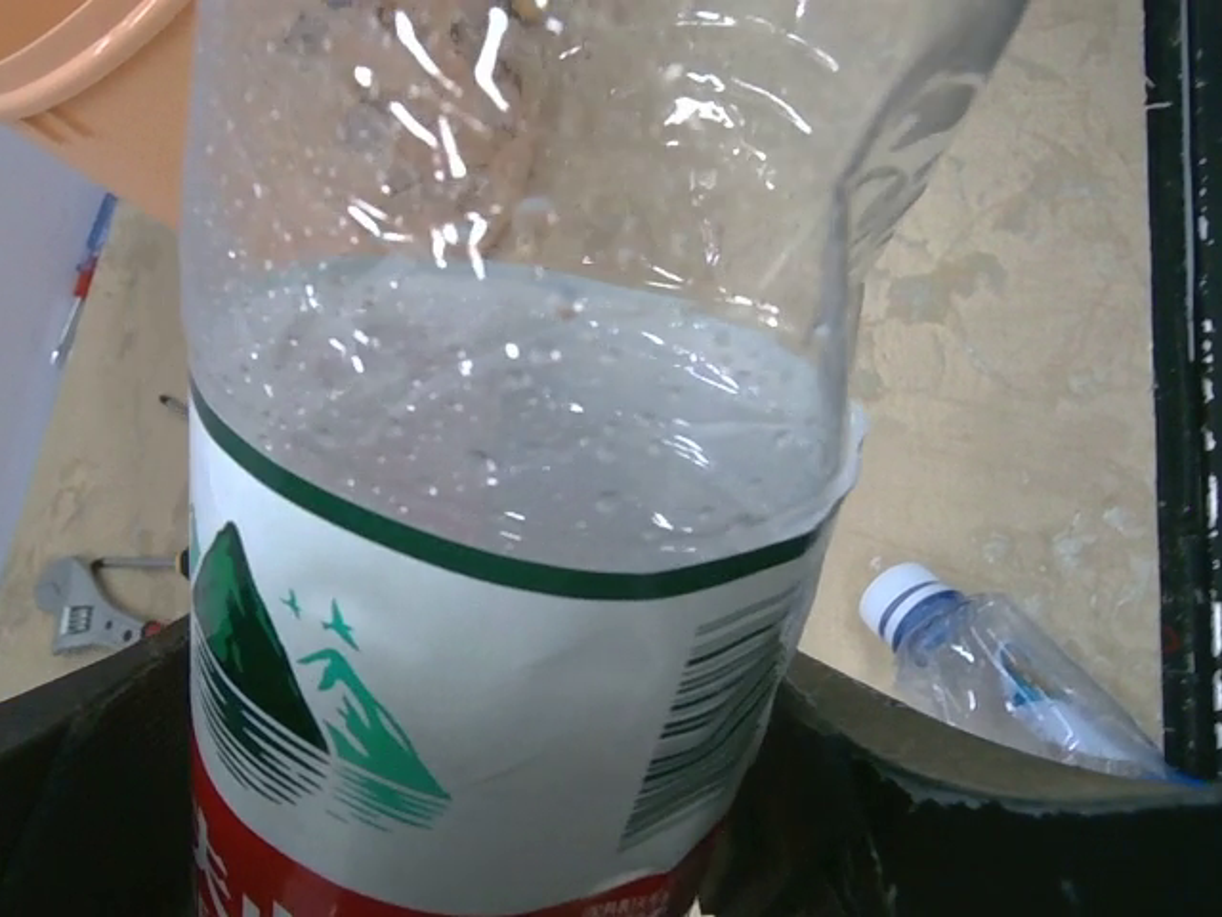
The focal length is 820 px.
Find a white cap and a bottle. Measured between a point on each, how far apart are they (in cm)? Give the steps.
White cap: pixel (904, 587), depth: about 31.0 cm
Bottle: pixel (988, 677), depth: about 29.7 cm
Offset in the image plane: about 4.0 cm
Depth offset = 31.0 - 29.7 = 1.3 cm
Distance = sqrt(offset in the image plane^2 + depth offset^2) = sqrt(4.0^2 + 1.3^2) = 4.2 cm
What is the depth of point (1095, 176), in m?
0.350
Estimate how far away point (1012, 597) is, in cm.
31.8
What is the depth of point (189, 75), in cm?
31.0
